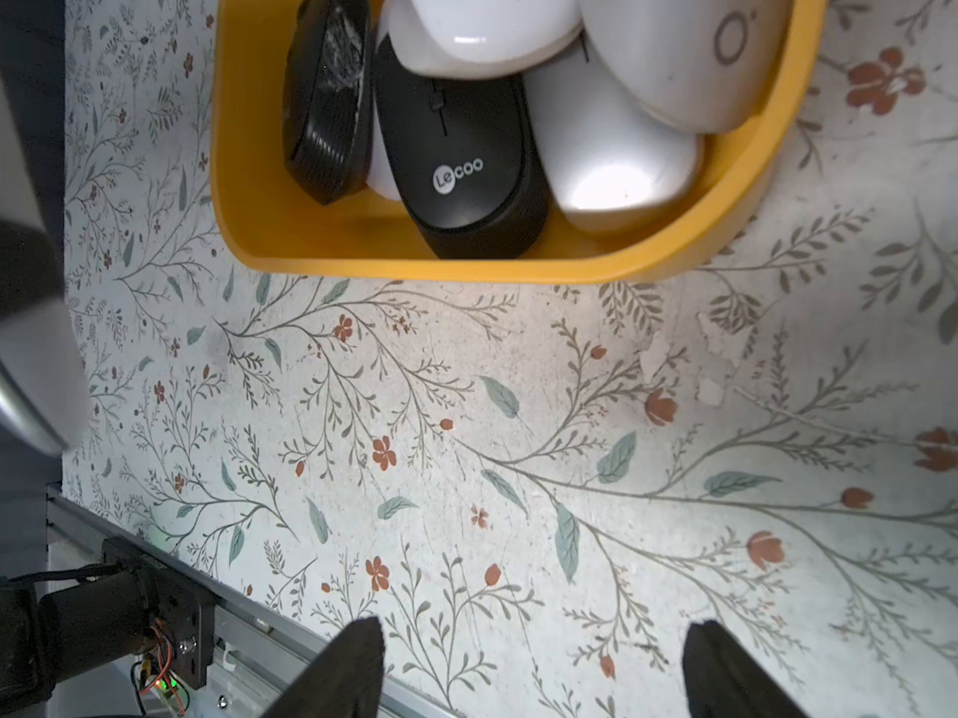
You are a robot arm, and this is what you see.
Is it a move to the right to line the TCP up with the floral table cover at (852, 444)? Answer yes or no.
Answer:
yes
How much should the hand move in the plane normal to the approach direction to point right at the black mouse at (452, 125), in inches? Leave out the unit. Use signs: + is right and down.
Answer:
(-1.3, -3.7)
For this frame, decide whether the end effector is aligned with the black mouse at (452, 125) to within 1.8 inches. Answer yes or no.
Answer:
no
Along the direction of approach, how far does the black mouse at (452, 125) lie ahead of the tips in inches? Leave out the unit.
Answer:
5.2
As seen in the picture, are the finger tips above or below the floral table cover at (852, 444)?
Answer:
below
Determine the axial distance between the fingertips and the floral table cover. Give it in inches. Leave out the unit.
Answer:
2.4
